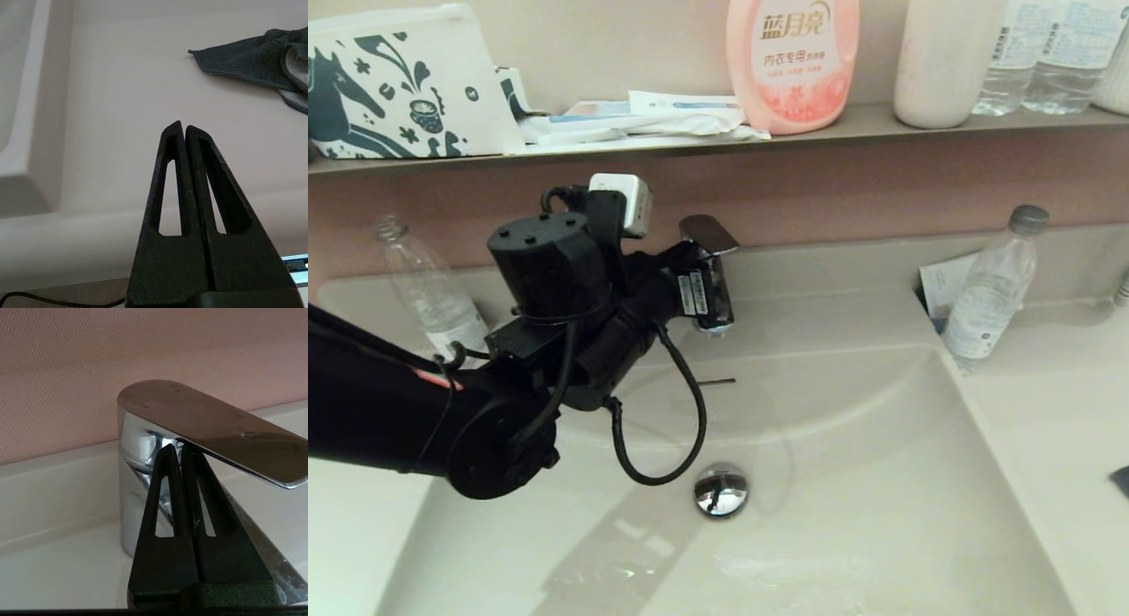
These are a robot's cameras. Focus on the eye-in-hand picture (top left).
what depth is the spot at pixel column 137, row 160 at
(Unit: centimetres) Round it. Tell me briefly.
The spot at pixel column 137, row 160 sits about 27 cm away.
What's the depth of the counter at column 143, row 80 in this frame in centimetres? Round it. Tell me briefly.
32 cm from the camera.
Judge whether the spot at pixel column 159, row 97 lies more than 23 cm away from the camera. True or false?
true
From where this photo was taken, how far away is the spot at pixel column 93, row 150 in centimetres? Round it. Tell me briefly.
Around 28 cm.
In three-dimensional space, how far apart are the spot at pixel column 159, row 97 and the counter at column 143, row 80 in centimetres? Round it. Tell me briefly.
The distance is about 3 cm.
